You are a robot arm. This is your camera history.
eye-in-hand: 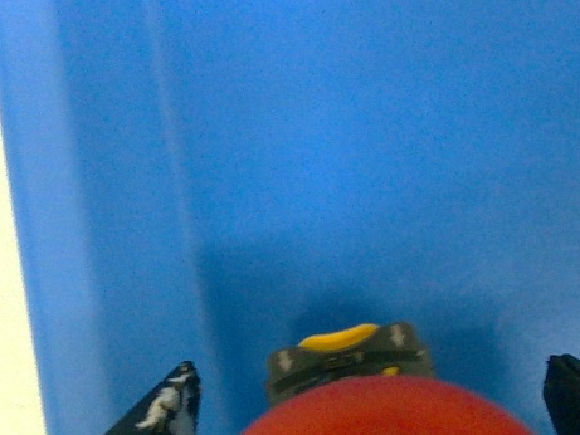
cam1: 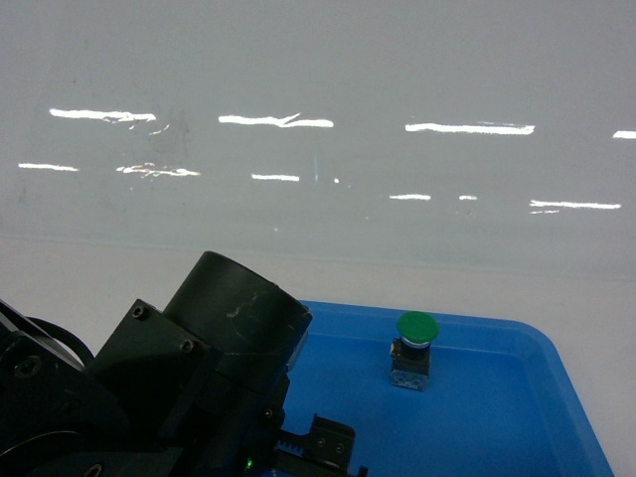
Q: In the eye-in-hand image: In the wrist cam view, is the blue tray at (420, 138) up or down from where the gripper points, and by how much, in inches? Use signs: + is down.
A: -1.4
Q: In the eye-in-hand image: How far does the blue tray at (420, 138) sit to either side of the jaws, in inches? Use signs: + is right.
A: 0.5
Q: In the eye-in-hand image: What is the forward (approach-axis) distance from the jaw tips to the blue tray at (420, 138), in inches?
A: 1.6
